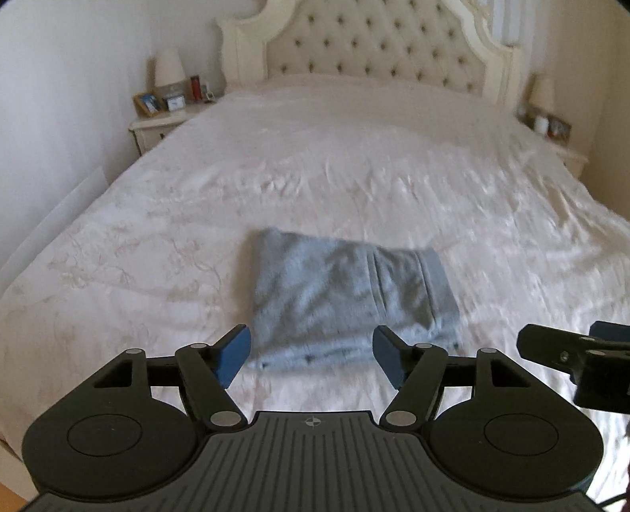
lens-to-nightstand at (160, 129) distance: 59.4 inches
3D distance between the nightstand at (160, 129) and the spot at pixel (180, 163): 41.2 inches
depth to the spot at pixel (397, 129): 37.4 inches
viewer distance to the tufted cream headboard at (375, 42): 52.0 inches
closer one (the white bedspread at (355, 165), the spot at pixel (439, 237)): the spot at pixel (439, 237)
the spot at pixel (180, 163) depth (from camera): 30.4 inches
